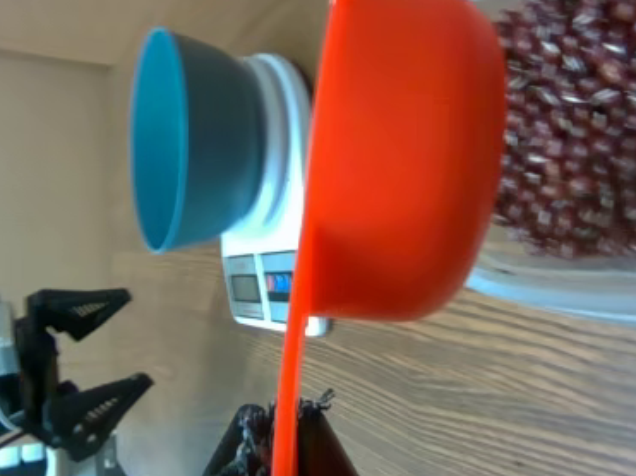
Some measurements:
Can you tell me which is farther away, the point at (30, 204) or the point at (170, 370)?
the point at (30, 204)
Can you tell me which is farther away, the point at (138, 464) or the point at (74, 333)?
the point at (138, 464)
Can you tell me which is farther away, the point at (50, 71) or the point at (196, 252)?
the point at (50, 71)
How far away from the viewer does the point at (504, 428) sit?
26.4 cm
